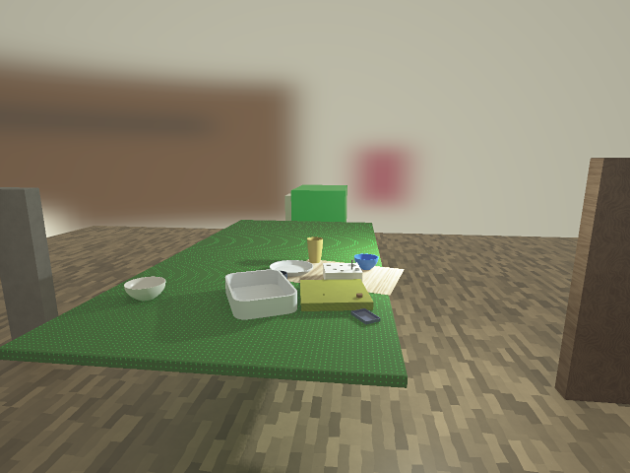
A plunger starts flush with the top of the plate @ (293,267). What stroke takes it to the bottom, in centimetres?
1.8 centimeters.

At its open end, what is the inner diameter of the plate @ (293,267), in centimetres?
17.2 centimeters.

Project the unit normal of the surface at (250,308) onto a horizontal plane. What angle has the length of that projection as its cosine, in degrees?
0°.

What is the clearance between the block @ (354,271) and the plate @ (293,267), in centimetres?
4.3 centimeters.

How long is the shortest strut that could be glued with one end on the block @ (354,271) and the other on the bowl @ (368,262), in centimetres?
3.8 centimeters.

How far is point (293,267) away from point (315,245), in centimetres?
13.9 centimeters.

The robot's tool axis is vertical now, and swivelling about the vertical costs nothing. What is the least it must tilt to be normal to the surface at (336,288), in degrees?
0°.

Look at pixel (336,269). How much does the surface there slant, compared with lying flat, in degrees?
2°.

